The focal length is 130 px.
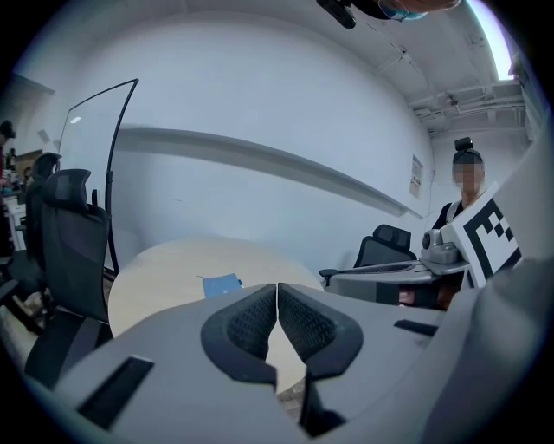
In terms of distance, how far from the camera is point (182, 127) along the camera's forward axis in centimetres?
67.4

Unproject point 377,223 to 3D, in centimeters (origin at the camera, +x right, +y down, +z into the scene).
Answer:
(133.1, 2.9, 148.9)

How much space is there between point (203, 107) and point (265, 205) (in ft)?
2.928

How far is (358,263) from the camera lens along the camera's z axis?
1189 millimetres

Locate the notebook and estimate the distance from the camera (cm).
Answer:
[222,285], 51.5 cm

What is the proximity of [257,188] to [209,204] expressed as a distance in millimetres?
417

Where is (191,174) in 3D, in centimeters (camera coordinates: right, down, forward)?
(-68.0, -36.9, 90.0)

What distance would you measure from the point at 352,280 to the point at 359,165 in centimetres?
131.7

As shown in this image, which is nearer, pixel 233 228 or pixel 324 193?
pixel 233 228

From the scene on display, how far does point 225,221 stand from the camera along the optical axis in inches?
41.25

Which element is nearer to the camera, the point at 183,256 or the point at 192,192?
the point at 183,256

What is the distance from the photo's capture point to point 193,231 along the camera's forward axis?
0.998m

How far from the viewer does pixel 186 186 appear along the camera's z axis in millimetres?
910

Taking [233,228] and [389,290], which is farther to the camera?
[233,228]

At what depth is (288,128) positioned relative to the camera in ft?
2.792

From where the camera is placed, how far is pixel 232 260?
75.9 cm

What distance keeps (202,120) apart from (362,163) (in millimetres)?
1378

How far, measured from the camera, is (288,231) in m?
1.201
